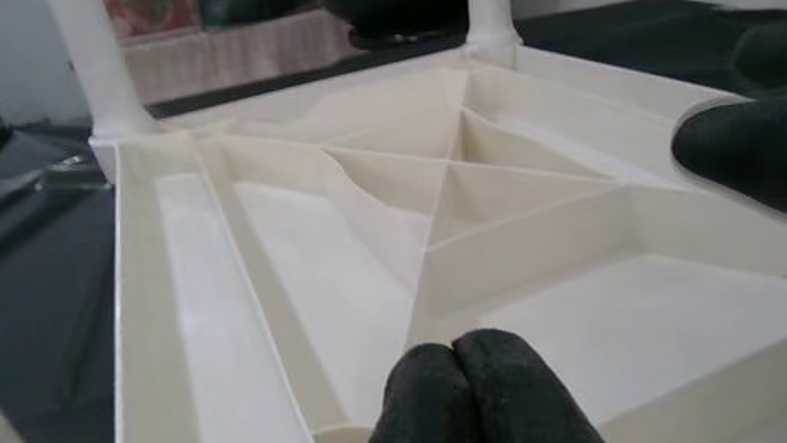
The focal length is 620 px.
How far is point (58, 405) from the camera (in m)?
0.27
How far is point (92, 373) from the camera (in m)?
0.29
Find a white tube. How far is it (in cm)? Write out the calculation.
Pixel: (70, 11)
Edges: (64, 37), (109, 21)
Span in the image = sqrt((109 - 64)**2 + (37 - 21)**2) = 48 px
Physical span ~ 3.3 cm
Distance = focal length * physical span / span in the image = 620 * 3.3 / 48 = 42.6 cm
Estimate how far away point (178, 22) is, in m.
1.20
